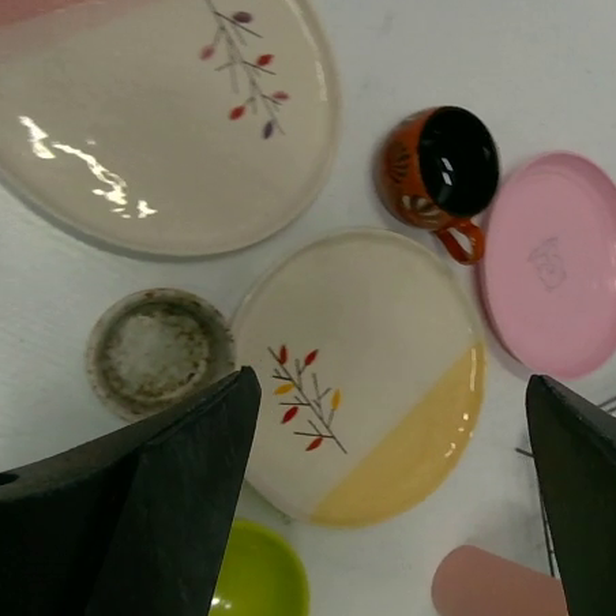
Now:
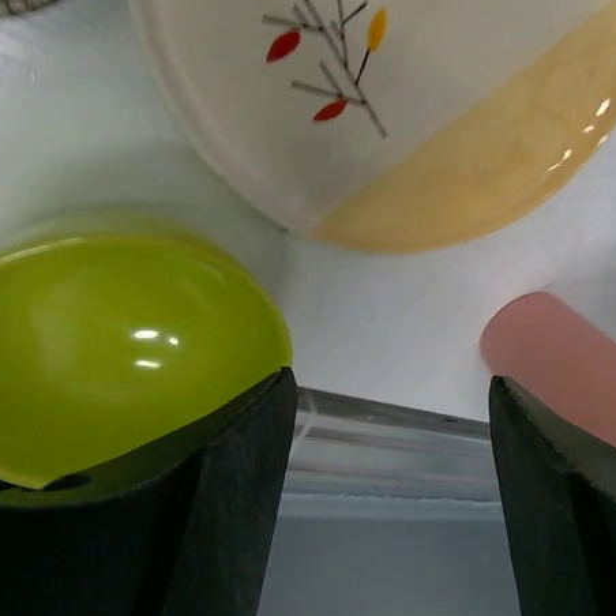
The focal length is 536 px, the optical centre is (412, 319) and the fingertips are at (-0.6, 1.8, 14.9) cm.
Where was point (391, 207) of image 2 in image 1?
[354, 496]
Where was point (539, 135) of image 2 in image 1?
[432, 438]
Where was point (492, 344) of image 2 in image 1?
[440, 591]
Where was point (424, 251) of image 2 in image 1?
[378, 522]
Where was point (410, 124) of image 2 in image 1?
[359, 444]
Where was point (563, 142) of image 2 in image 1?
[448, 439]
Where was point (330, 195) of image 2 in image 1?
[317, 493]
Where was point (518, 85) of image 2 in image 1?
[415, 413]
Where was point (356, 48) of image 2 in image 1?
[326, 410]
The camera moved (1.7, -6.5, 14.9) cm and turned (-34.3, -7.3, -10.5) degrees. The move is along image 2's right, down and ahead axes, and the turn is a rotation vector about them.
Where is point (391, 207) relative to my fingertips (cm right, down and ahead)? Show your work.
In image 1: (354, 496)
Lens distortion: small
Without the rotation = (354, 496) rotated by (34.3, 7.3, 10.5) degrees = (424, 159)
Shift in y = 159 - 207 = -48 px
Pixels from centre = 159 - 319 = -160 px
Depth = (focal length * move down - pixels from centre * move ahead) / shift = (536 * (-6.5) - (-160) * 14.9) / (-48) = (-3484 - (-2384)) / (-48) = -1100 / (-48) = 22.9 cm
Right of the camera = (x - centre x) * depth / focal length = (391 - 412) * 22.9 / 536 = -0.9 cm
Down from the camera = (y - centre y) * depth / focal length = (207 - 319) * 22.9 / 536 = -4.8 cm
Offset = (right, down, depth) - fingertips = (-0.9, -4.8, 22.9) - (-0.6, 1.8, 14.9) = (-0.3, -6.6, 8.0) cm
Between the fingers? no
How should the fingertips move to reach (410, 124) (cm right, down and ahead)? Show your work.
In image 1: (359, 444)
Lens distortion: small, but the shift is too small to rely on once the turn is undone
Estimated depth: about 21.8 cm
Right of the camera = (x - centre x) * depth / focal length = (410 - 412) * 21.8 / 536 = -0.1 cm
Down from the camera = (y - centre y) * depth / focal length = (124 - 319) * 21.8 / 536 = -7.9 cm
Offset = (right, down, depth) - fingertips = (-0.1, -7.9, 21.8) - (-0.6, 1.8, 14.9) = (0.5, -9.7, 6.9) cm
Between the fingers? no
